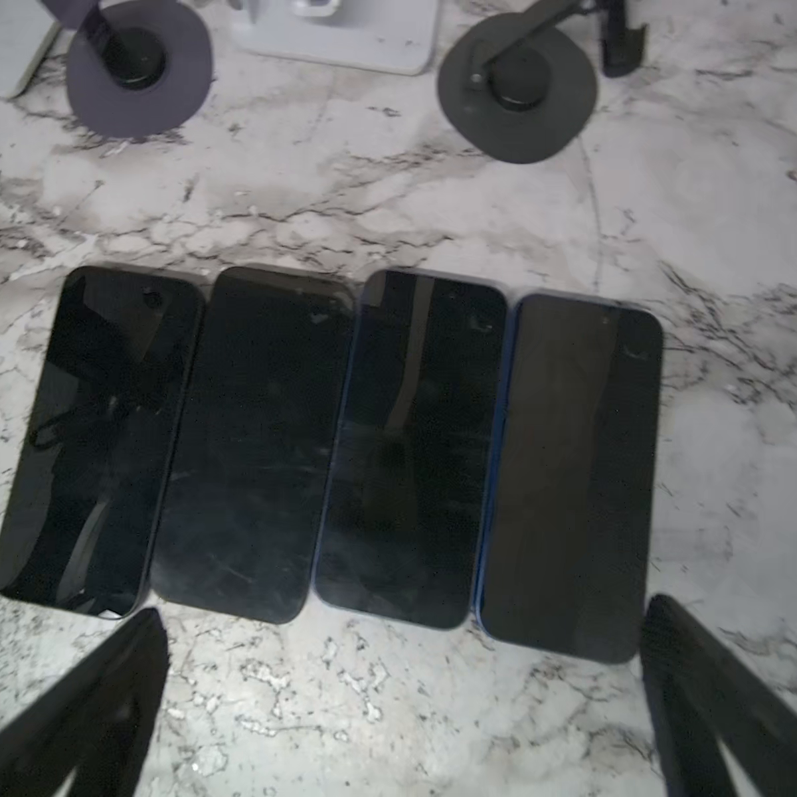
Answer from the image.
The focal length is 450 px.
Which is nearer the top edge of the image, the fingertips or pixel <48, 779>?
the fingertips
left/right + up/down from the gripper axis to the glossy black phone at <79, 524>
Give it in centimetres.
left: 13.3 / down: 5.7
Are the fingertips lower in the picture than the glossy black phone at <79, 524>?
yes
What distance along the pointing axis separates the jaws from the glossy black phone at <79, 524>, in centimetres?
9.3
